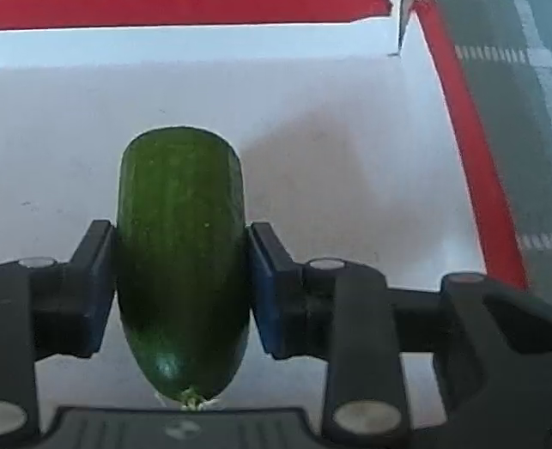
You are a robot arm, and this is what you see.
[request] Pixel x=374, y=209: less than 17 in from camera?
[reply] Yes
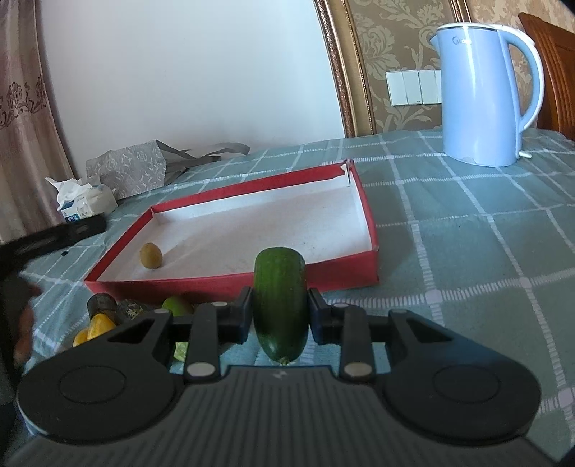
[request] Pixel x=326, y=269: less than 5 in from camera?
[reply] No
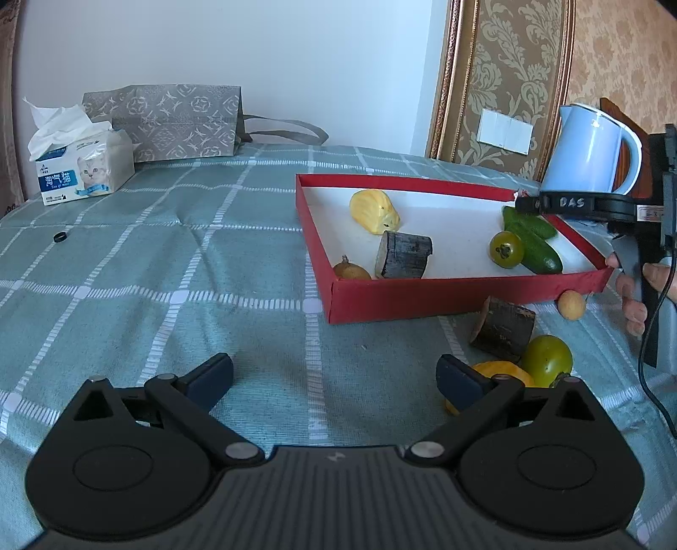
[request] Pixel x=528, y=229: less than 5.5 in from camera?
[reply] No
